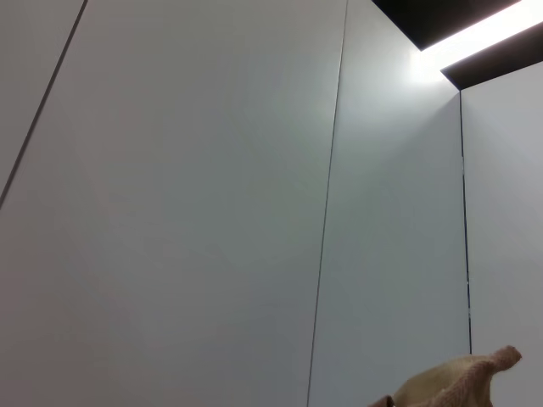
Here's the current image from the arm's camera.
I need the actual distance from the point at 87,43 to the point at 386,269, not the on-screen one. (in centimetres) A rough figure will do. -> 55 cm
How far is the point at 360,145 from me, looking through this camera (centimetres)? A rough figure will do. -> 86 cm
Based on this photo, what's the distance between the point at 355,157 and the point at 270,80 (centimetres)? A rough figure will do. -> 20 cm
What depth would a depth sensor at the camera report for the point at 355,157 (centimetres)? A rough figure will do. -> 84 cm
